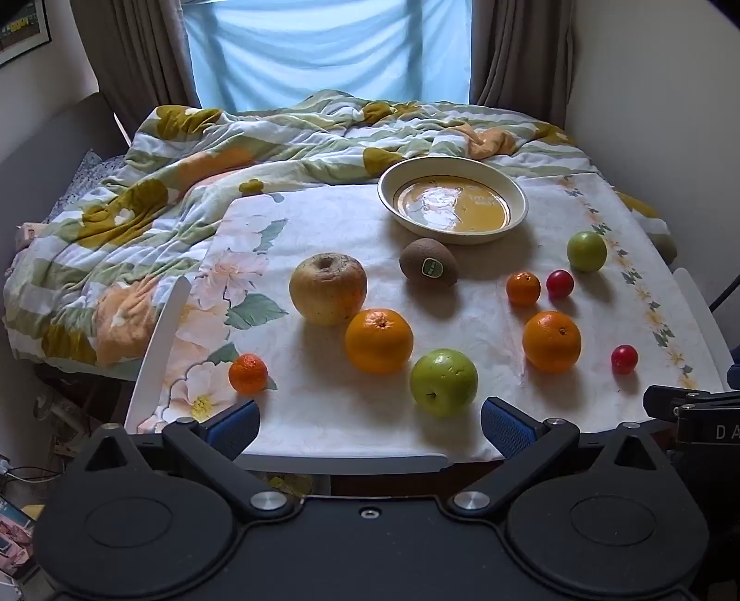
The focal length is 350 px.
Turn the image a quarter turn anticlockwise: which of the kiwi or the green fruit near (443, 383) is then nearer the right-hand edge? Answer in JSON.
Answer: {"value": "the green fruit"}
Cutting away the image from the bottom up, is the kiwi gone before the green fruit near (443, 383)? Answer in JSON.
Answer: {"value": "no"}
